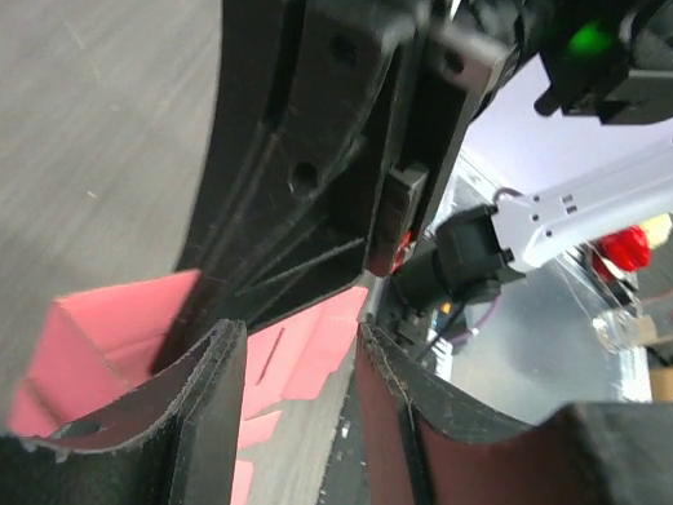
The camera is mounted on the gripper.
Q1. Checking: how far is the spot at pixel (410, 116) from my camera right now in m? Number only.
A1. 0.146

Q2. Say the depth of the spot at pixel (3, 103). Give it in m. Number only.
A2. 0.392

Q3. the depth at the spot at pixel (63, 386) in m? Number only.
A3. 0.121

